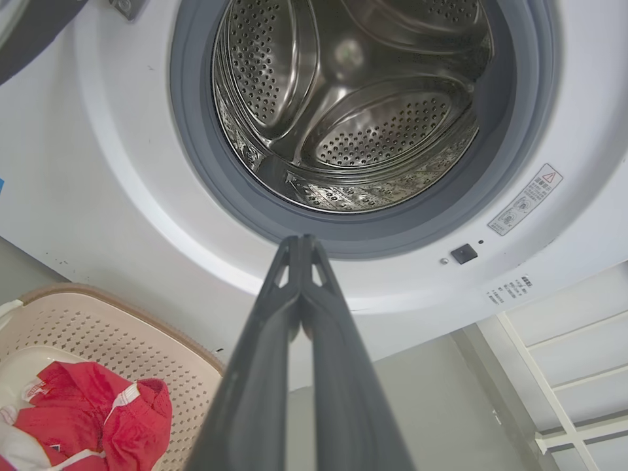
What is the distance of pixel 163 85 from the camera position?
30.1cm

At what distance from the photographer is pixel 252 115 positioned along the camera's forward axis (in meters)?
0.69

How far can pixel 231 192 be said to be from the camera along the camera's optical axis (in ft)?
1.20

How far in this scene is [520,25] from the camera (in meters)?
0.24

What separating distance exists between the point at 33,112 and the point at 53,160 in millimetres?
53

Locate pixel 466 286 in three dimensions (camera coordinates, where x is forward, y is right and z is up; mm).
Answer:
(391, 180, -60)

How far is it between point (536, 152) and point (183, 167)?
355 millimetres

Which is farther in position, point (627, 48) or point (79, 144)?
point (79, 144)

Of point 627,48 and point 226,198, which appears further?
point 226,198

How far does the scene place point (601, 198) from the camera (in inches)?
11.83

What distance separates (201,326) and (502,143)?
458mm

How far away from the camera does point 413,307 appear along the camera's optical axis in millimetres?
413

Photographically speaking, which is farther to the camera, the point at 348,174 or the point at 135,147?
the point at 348,174

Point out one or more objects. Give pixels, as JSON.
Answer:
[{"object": "white rack", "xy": [610, 371]}]

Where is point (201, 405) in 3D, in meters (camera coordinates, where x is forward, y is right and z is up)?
(0.465, -0.163, -0.246)

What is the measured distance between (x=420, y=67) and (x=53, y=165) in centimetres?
60.4

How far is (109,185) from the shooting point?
1.156ft

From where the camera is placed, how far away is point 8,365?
0.39m
